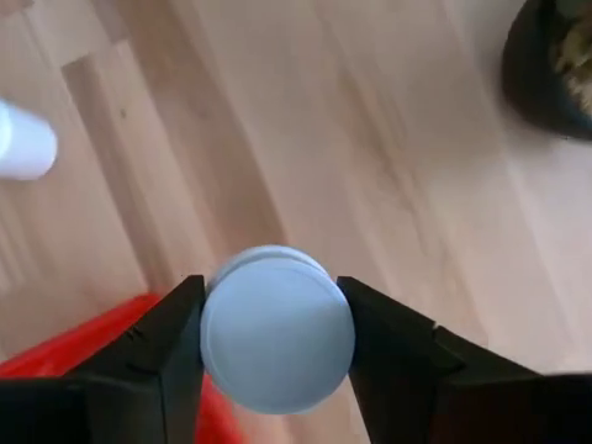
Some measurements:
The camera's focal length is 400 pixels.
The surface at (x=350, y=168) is 0.0 inches above the table.
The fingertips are 5.0 inches off the table.
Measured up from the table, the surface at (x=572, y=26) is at 2.8 inches.
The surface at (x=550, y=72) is 2.2 inches above the table.
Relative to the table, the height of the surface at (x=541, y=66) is 2.1 inches.
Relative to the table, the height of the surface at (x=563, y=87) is 2.2 inches.
